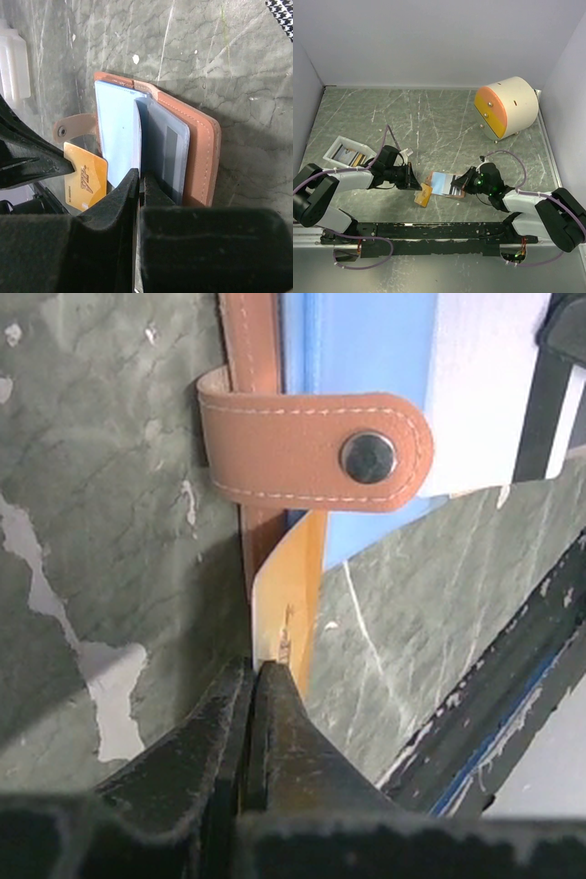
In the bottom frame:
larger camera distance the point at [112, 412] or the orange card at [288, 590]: orange card at [288, 590]
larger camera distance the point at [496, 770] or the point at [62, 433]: point at [496, 770]
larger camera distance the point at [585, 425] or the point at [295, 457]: point at [585, 425]
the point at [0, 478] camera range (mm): 118
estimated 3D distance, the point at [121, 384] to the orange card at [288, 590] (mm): 58
